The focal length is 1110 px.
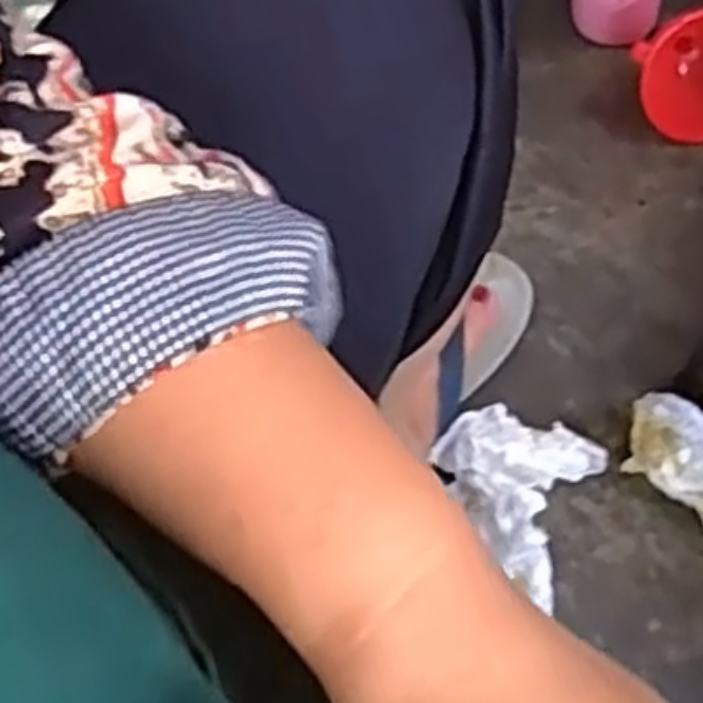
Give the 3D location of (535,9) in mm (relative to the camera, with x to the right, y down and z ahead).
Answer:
(151, -281, 874)

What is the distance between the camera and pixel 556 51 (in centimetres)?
86.9

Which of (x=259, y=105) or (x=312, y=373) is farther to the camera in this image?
(x=259, y=105)

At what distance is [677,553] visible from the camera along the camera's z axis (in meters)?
0.723

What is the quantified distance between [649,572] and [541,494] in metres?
0.085

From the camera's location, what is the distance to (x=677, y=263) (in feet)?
2.569

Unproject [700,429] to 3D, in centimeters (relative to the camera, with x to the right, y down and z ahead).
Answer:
(21.3, 4.8, 66.9)

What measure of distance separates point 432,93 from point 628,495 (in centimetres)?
41.6

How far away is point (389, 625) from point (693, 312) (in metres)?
0.568

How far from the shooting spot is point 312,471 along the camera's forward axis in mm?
273

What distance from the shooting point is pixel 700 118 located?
81.7 cm

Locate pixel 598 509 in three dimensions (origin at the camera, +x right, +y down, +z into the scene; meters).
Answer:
(0.164, 0.103, 0.739)

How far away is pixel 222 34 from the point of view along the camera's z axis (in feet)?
1.197

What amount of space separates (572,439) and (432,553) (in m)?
0.478

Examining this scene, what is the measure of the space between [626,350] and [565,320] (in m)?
0.048

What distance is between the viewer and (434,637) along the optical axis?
25.8cm

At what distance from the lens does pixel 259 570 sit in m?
0.273

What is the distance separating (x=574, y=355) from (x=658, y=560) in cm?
14.5

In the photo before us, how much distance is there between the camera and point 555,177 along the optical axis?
2.740 feet
